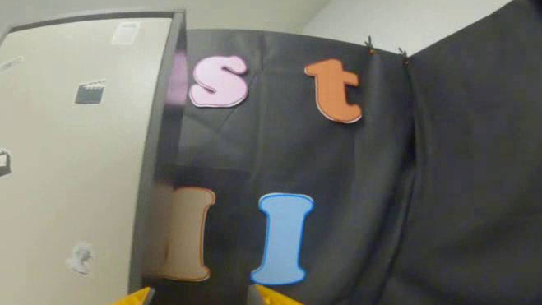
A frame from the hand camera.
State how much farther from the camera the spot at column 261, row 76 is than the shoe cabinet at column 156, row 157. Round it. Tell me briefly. Around 55 cm, I think.
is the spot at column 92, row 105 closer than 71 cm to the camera Yes.
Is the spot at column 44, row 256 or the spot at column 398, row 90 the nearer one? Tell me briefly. The spot at column 44, row 256 is nearer the lens.
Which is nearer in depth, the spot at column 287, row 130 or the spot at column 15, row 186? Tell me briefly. Pretty sure it's the spot at column 15, row 186.
